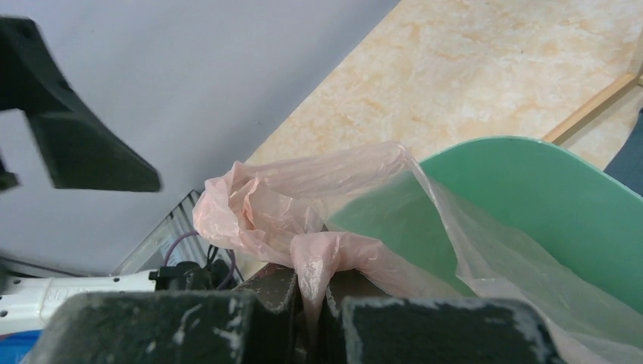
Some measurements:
Check whether the distance from the camera to the point at <168, 279> exceeds 20 inches. Write 1 for yes and 0 for no.
0

Check whether the distance from the camera to the point at <42, 274> exceeds 14 inches. Write 1 for yes and 0 for no.
1

Check whether the distance from the camera to the point at <34, 30> exceeds 20 inches. Write 1 for yes and 0 for no.
0

Check whether the distance from the camera to the point at <44, 282> exceeds 30 inches. Write 1 for yes and 0 for no.
0

Check whether the distance from the camera to the point at <95, 90> exceeds 30 inches. Write 1 for yes and 0 for no.
0

Check whether the distance from the camera to the point at <456, 56> exceeds 52 inches. Write 1 for yes and 0 for no.
0

Depth of the point at <574, 98> from the viewer? Tell me briefly.
The point at <574, 98> is at a depth of 16.8 inches.

how far the point at <456, 56> from the point at <42, 274>
Answer in a sentence.
The vector from the point at <456, 56> to the point at <42, 274> has a length of 34.8 inches.

